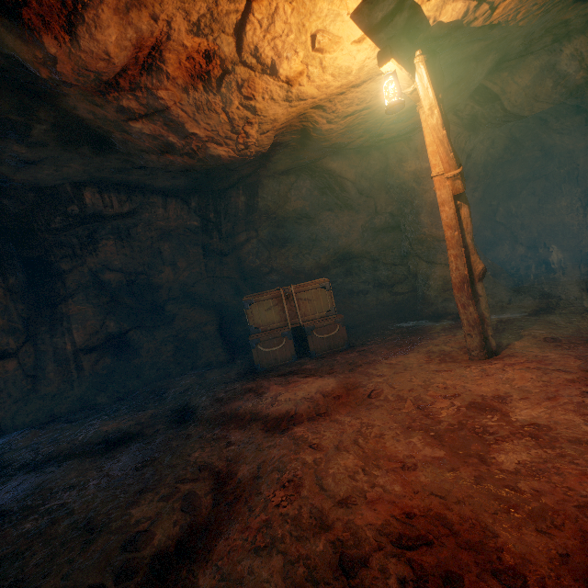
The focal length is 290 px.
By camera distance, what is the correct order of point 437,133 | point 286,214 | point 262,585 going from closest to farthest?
point 262,585 → point 437,133 → point 286,214

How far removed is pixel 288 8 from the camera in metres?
3.32

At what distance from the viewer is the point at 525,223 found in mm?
13867

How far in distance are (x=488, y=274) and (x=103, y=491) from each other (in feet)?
29.9

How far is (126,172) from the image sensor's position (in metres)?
6.77

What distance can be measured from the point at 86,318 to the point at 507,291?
11.0 meters

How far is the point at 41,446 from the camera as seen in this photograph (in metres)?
5.00

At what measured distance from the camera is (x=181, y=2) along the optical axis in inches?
122

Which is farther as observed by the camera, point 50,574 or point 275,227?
point 275,227

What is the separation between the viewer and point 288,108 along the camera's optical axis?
15.5 feet

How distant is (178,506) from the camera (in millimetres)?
2568

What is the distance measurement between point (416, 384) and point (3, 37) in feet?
19.6

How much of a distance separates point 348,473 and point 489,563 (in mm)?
1054

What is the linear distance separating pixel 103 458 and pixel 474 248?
6.09 m

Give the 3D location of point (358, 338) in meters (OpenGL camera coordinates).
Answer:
(1.68, -1.15, -7.62)

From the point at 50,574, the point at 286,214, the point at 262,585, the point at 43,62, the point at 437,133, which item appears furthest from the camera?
the point at 286,214

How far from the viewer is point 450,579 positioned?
1.51m

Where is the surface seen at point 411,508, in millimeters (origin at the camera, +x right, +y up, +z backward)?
(809, -1482, -2031)

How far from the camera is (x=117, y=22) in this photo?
3.03 meters

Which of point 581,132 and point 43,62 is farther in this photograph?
point 581,132

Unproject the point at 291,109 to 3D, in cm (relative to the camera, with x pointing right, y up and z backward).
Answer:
(-4, 304, -485)

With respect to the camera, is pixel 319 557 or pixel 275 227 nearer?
pixel 319 557

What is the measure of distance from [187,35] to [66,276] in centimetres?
694
